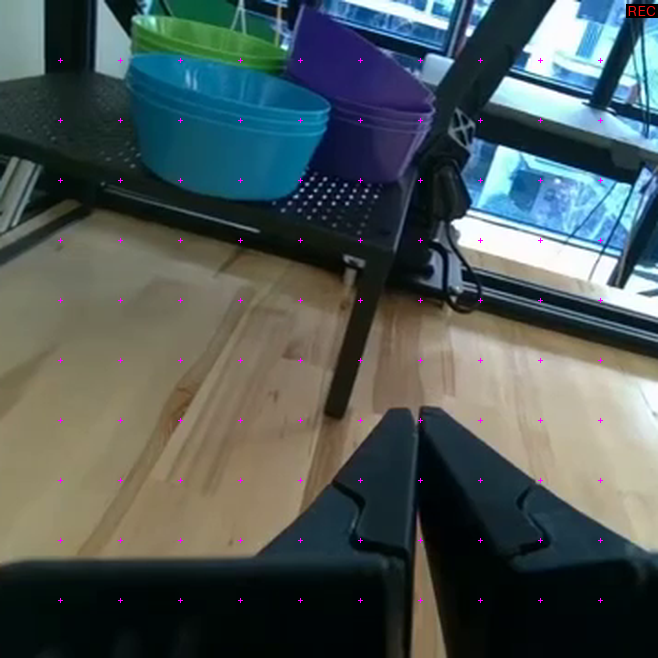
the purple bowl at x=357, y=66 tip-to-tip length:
9.9 cm
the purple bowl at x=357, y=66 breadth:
4.1 cm
